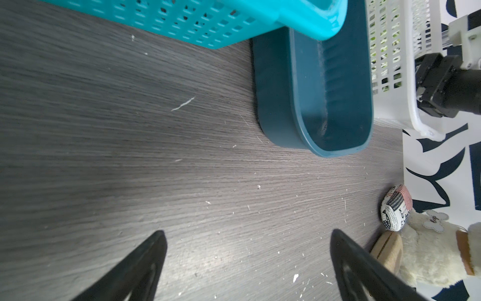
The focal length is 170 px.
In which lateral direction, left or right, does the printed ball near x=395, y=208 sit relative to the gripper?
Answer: right
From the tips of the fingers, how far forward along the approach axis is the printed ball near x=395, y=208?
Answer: approx. 21.2 centimeters
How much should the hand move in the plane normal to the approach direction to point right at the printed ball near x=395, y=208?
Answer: right: 33.7 centimeters / down: 20.1 centimeters
